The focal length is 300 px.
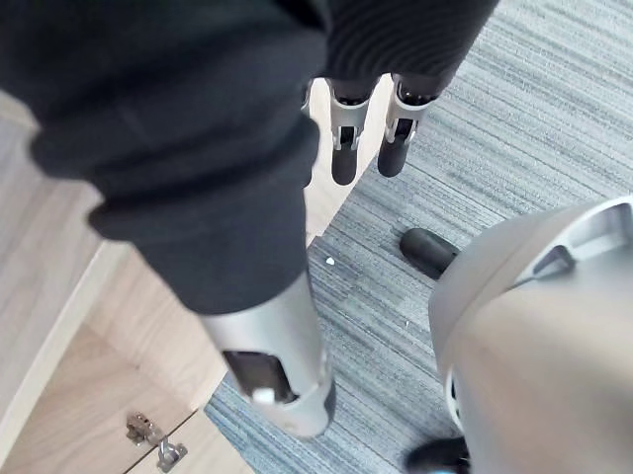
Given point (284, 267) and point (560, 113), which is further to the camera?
point (560, 113)

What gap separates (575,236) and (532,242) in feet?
0.061

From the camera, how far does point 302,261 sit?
0.191ft

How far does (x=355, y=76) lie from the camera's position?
0.069 meters

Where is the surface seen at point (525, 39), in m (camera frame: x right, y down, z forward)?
(0.410, -0.389, 0.558)

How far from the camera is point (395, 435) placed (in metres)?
0.569

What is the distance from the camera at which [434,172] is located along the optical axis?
57.9cm

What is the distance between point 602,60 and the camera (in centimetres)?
53.0

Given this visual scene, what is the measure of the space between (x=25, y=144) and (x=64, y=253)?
0.219 ft

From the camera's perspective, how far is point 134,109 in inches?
1.43

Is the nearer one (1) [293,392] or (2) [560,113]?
(1) [293,392]

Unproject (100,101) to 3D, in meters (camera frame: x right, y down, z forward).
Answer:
(-0.025, -0.018, 0.037)

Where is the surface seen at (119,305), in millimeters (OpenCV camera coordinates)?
(-373, 117, 602)

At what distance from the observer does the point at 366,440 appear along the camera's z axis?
57.8 cm

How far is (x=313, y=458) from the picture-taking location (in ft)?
1.953

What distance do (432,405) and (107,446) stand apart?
532 mm

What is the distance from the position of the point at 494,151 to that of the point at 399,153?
500 mm

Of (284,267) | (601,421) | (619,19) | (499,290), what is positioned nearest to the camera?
(284,267)

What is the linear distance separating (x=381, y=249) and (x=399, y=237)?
41mm

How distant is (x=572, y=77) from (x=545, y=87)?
0.049 m

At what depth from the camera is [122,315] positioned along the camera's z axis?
0.599 meters

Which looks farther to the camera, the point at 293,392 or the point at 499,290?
the point at 499,290

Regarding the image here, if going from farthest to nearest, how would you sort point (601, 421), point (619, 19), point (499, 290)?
point (619, 19) → point (499, 290) → point (601, 421)
